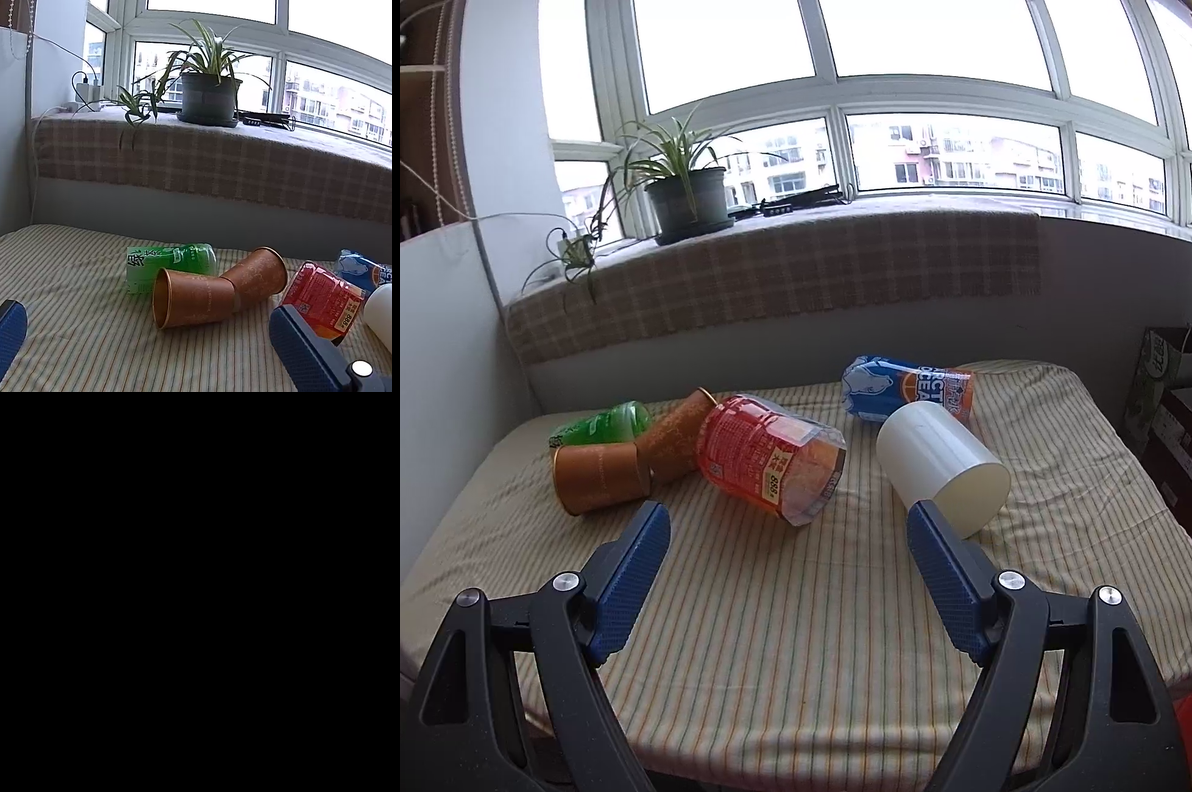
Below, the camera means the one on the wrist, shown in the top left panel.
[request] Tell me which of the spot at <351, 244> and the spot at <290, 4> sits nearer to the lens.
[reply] The spot at <351, 244>.
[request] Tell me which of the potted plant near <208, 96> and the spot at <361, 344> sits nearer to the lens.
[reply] The spot at <361, 344>.
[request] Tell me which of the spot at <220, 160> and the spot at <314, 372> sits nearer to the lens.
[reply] The spot at <314, 372>.
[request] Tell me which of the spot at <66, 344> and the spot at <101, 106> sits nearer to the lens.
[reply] The spot at <66, 344>.
